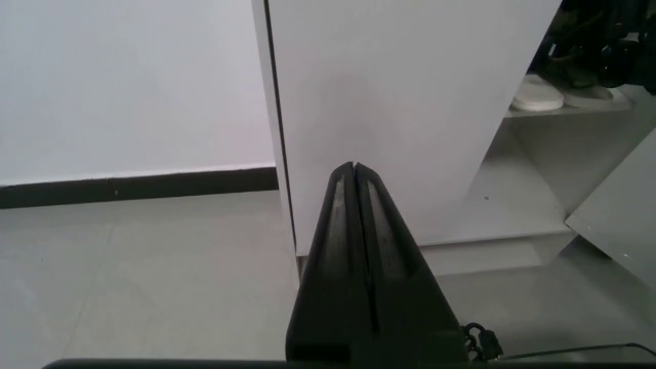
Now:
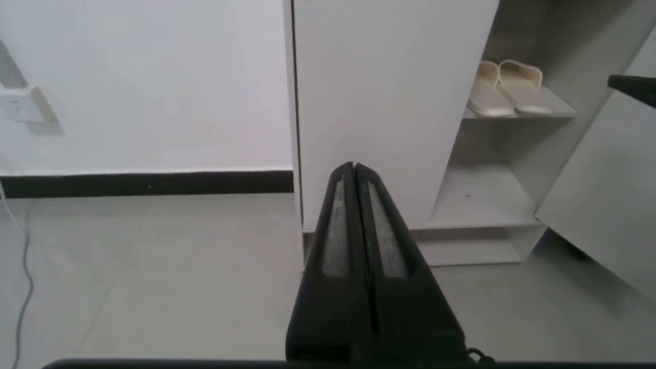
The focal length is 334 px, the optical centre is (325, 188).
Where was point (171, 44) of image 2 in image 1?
[113, 23]
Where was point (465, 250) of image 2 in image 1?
[481, 257]
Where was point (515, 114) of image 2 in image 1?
[561, 108]
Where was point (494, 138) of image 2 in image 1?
[517, 124]
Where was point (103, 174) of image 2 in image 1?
[57, 181]
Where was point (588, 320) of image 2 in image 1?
[620, 336]
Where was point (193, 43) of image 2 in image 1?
[141, 21]
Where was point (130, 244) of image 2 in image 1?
[97, 263]
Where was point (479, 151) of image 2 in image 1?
[499, 140]
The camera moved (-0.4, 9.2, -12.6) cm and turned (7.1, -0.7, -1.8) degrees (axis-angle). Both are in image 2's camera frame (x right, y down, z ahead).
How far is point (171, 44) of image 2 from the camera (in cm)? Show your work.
In image 1: (113, 23)
Lens distortion: small
With the camera's turn undone = (113, 23) rotated by (-7.1, 0.7, 1.8) degrees = (134, 67)
Parallax in x = 134 - 171 = -37 px
Pixels from centre = 134 - 325 = -191 px
Depth = (focal length * move right - pixels from centre * move ahead) / parallax = (334 * (-0.4) - (-191) * (-12.6)) / (-37) = (-133.6 - 2406.6) / (-37) = -2540.2 / (-37) = 68.7 cm
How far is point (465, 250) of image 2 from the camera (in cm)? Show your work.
In image 1: (481, 257)
Lens distortion: small
With the camera's turn undone = (481, 257) rotated by (-7.1, 0.7, 1.8) degrees = (489, 307)
Parallax in y = 307 - 250 = 57 px
Pixels from centre = 307 - 188 = 119 px
Depth = (focal length * move down - pixels from centre * move ahead) / parallax = (334 * 9.2 - 119 * (-12.6)) / 57 = (3072.8 - (-1499.4)) / 57 = 4572.2 / 57 = 80.2 cm
